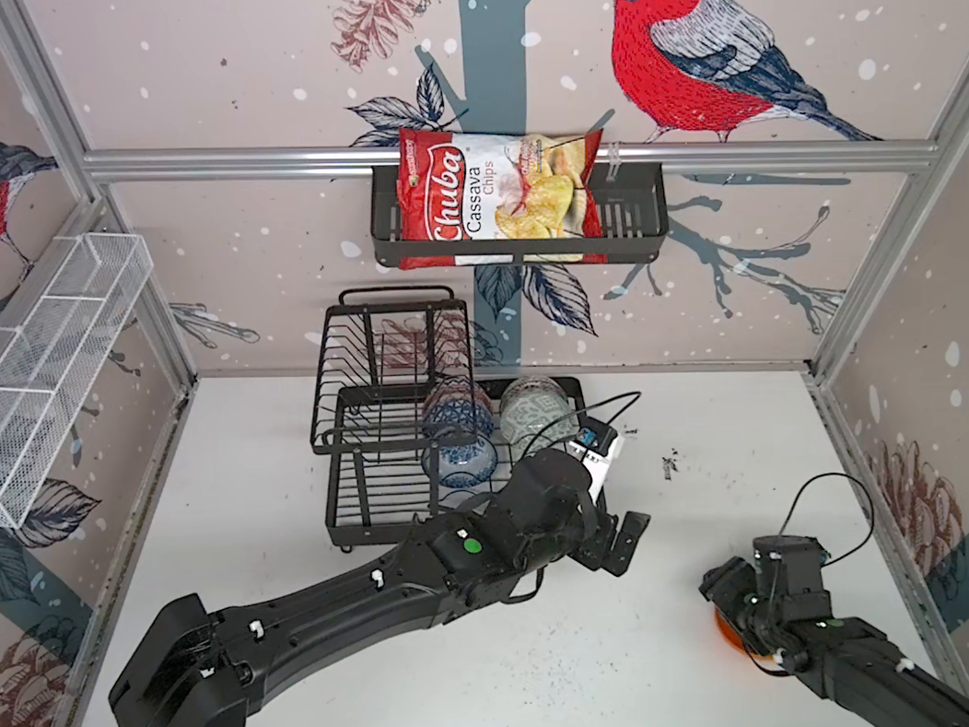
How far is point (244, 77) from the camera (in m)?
0.919
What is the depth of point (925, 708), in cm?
51.7
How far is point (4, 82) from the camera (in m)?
0.854
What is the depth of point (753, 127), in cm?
96.4
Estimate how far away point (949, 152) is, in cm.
94.5
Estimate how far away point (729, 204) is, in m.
1.054
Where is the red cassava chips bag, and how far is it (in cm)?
(454, 185), 90.8 cm
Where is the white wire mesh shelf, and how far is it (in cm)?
(0, 449), 73.0 cm
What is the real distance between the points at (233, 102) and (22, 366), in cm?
45.0
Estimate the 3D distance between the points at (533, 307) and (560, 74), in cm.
39.7
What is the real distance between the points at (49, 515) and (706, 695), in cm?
90.4
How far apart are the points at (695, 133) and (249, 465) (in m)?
0.860
